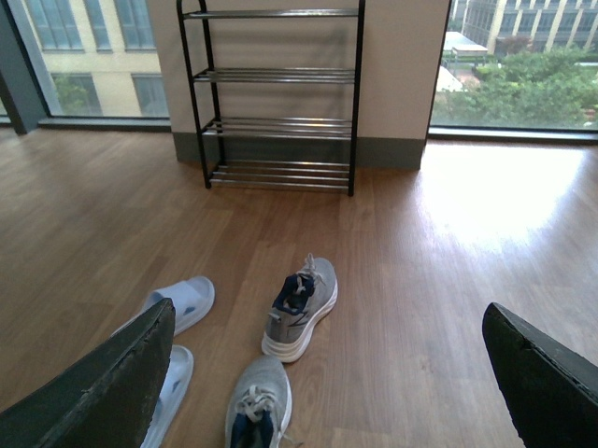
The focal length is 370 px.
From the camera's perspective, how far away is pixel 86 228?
109.2 centimetres

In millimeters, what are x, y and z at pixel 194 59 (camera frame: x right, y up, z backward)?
(-362, 588, -1282)

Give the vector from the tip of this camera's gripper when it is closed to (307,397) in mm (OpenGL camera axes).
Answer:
(7, -268, -537)

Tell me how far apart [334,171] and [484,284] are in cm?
71.7

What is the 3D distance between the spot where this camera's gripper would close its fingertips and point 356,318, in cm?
70.8

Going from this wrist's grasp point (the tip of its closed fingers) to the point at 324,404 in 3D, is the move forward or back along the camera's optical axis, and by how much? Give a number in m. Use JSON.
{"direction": "forward", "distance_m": 0.524}

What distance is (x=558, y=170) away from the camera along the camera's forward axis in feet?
4.68

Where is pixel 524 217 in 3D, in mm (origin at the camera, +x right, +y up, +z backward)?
(685, 35, -1122)

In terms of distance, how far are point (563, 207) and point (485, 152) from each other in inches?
19.67

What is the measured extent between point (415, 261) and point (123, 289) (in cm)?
70.9

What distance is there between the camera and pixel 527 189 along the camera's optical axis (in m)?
1.29

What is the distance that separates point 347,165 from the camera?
4.716ft

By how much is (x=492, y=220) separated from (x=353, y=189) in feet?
1.47

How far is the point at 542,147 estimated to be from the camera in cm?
164.4

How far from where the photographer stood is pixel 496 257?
37.46 inches

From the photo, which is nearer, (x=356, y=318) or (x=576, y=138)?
(x=356, y=318)

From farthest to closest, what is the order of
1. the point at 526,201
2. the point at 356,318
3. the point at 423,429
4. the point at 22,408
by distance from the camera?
1. the point at 526,201
2. the point at 356,318
3. the point at 423,429
4. the point at 22,408

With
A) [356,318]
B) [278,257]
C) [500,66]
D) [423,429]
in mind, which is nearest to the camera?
[423,429]

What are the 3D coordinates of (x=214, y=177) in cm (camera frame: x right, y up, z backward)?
(-31.7, 19.1, -139.4)

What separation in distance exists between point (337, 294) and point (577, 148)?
1446 mm

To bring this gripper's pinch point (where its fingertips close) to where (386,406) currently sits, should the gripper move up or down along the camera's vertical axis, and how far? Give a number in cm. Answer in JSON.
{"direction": "down", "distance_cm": 27.6}

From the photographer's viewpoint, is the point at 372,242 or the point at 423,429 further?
the point at 372,242

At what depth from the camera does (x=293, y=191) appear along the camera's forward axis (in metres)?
1.29

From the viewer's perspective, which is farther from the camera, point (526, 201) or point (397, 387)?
point (526, 201)

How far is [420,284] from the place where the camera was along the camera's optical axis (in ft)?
2.84

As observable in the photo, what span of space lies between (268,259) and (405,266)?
342 mm

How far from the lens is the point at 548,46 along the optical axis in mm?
1542
